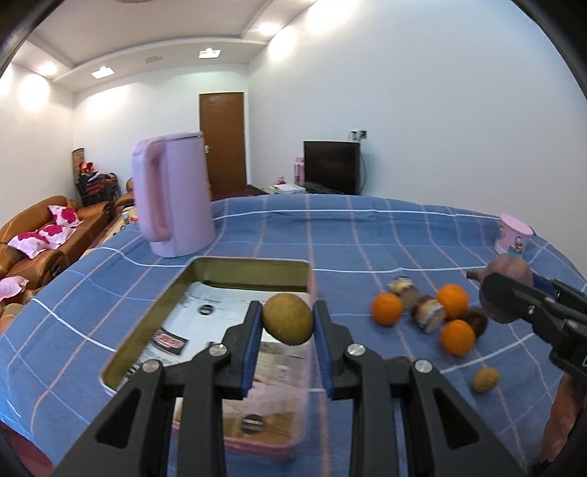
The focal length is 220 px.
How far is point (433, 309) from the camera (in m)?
0.19
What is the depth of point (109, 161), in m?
2.85
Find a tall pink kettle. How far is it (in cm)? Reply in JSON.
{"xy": [170, 173], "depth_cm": 30.7}
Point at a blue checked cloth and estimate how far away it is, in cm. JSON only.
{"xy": [357, 244], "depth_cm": 39.8}
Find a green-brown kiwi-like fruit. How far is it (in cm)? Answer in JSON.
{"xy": [288, 320], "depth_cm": 10.2}
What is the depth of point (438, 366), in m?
0.16
